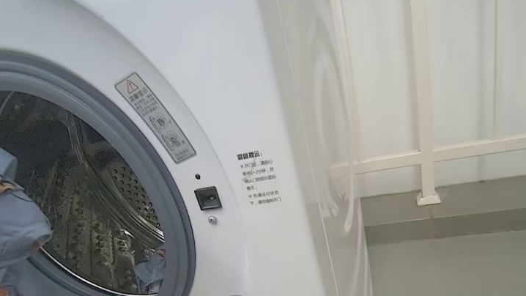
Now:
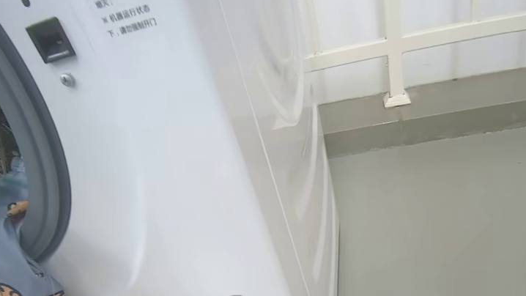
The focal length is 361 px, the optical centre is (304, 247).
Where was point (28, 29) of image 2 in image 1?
[195, 191]
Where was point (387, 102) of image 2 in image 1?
[420, 201]
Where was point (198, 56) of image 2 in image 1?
[301, 219]
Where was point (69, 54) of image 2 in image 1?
[218, 206]
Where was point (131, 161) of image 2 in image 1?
[244, 271]
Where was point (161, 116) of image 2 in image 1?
[272, 248]
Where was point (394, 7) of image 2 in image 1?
[427, 127]
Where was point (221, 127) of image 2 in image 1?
[309, 258]
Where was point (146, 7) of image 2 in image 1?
[275, 193]
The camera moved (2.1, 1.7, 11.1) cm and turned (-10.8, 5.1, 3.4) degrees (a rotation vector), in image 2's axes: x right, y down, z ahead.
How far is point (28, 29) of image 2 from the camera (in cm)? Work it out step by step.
Match in image 1: (195, 191)
Lens distortion: too large to triangulate
Depth by eye: about 18.9 cm
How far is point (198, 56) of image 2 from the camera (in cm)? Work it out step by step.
Match in image 1: (301, 219)
Lens distortion: small
With the camera's turn undone = (301, 219) rotated by (10.8, -5.1, -3.4) degrees = (264, 150)
Shift in y = 150 - 56 = 94 px
Pixels from centre = 150 - 247 = -97 px
Depth = (focal length * move down - pixels from centre * move ahead) / shift = (361 * 1.7 - (-97) * 11.1) / 94 = (613.7 - (-1076.7)) / 94 = 1690.4 / 94 = 18.0 cm
